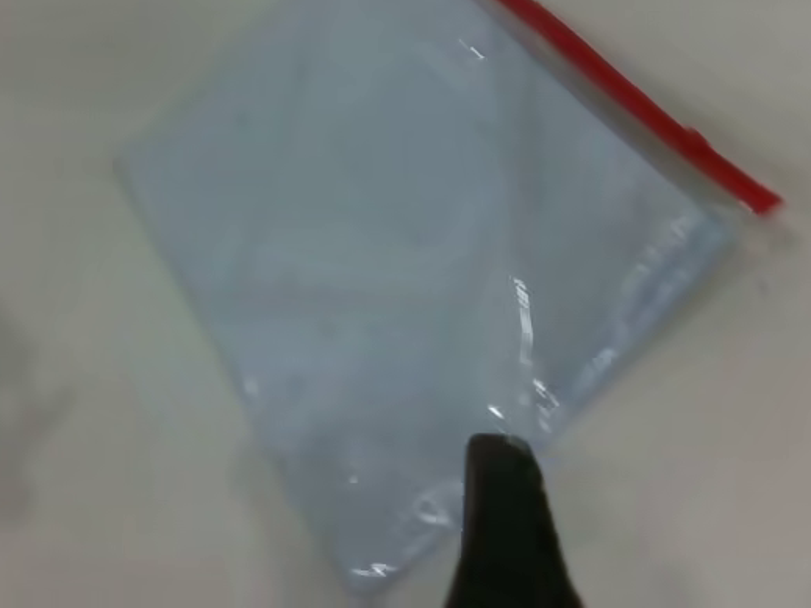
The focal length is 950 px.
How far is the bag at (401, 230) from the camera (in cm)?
39.9
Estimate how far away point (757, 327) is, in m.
0.310
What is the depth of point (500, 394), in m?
0.347
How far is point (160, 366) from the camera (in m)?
0.453
